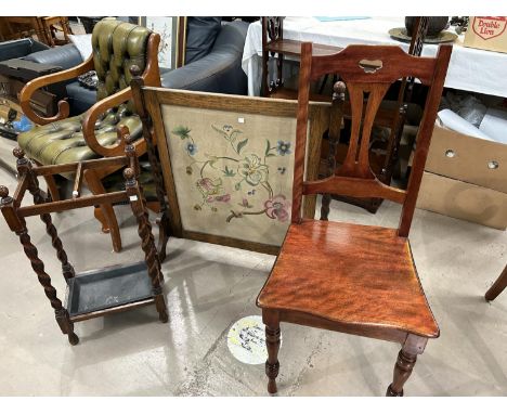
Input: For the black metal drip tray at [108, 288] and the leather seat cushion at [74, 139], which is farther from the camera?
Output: The leather seat cushion.
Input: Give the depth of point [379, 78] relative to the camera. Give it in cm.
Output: About 156cm.
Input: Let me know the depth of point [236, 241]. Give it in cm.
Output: About 212cm.
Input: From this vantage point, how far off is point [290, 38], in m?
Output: About 2.53m.
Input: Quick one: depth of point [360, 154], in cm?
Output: About 166cm.
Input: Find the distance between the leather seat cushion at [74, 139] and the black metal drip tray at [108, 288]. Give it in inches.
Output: About 28in.
